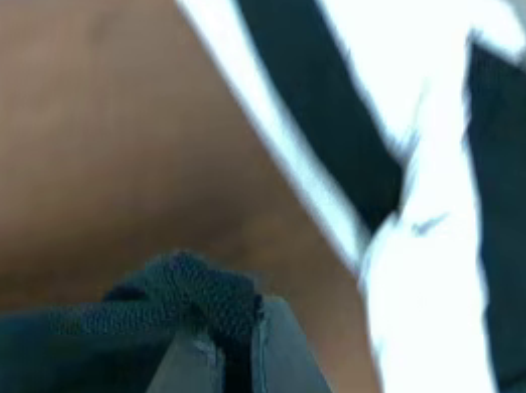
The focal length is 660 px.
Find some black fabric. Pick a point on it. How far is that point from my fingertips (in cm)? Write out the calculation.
Where the fingertips would meet: pixel (234, 354), depth ~ 9.5 cm
Black fabric: pixel (293, 39), depth ~ 59.6 cm
Forward = object depth - fingertip depth = 59.6 - 9.5 = 50.1 cm
Right of the fingertips ~ 5.2 cm
Down from the fingertips ~ -10.3 cm
Total distance = sqrt(forward**2 + right**2 + down**2) = sqrt(50.1**2 + 5.2**2 + (-10.3)**2) = 51.4 cm
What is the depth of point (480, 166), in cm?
48.8
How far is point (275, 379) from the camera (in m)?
0.07
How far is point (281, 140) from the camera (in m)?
0.56
